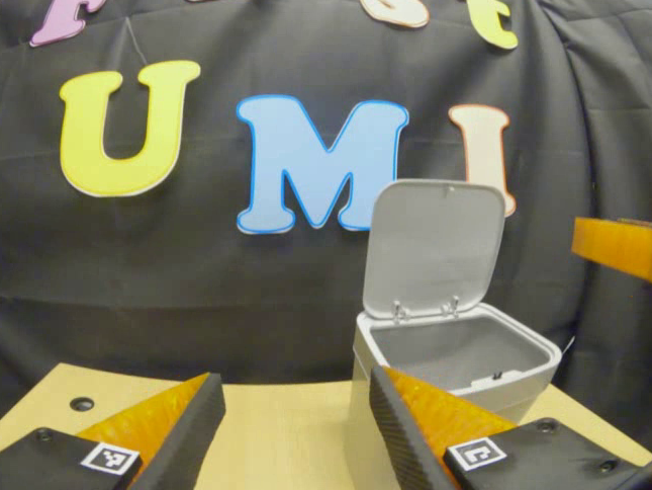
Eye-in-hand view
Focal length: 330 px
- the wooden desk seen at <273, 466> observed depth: 43.3 centimeters
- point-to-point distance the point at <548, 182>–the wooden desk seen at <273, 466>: 109.0 centimeters
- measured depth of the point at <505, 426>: 8.1 centimeters
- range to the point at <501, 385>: 28.8 centimeters
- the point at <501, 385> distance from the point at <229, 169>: 68.3 centimeters
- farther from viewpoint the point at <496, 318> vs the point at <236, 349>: the point at <236, 349>
